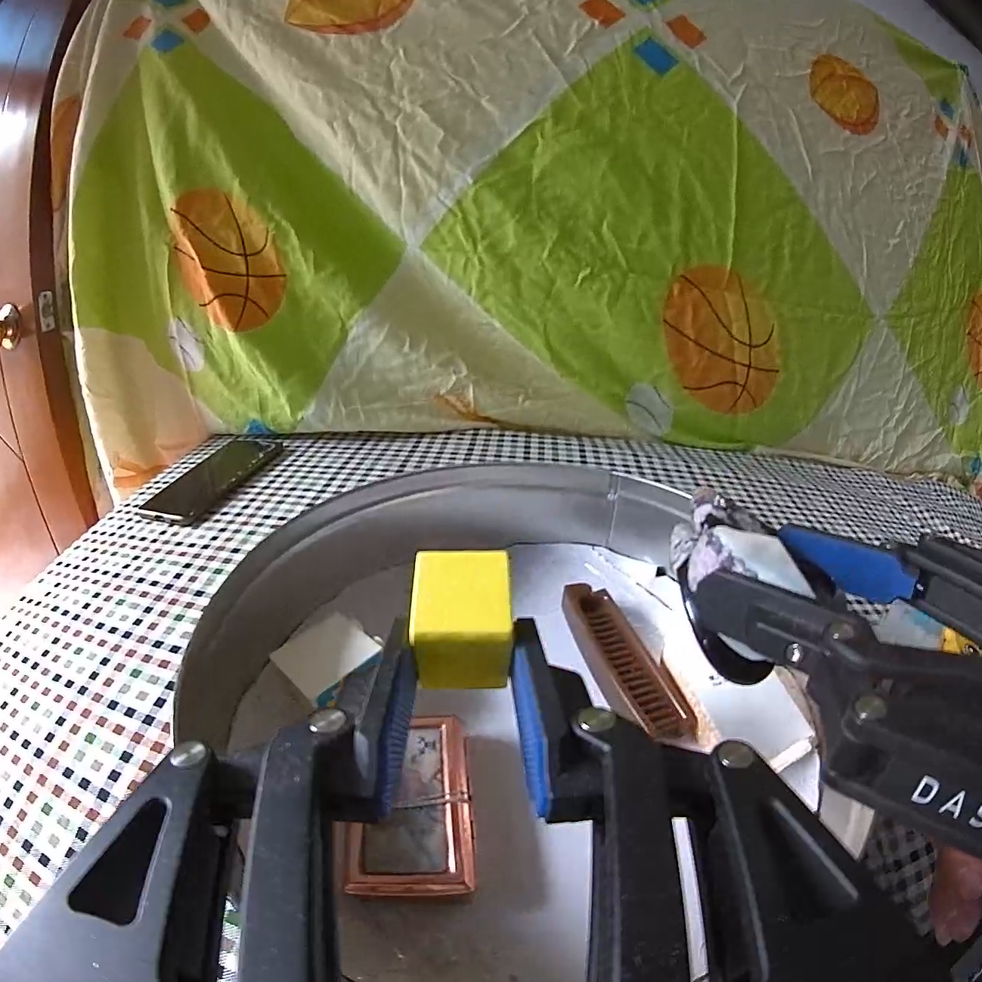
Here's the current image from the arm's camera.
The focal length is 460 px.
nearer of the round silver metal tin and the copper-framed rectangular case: the copper-framed rectangular case
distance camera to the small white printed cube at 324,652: 17.6 cm
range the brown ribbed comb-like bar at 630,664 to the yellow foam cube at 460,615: 12.5 cm
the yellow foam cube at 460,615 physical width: 2.4 cm
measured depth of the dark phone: 38.4 cm
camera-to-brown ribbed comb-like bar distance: 19.5 cm
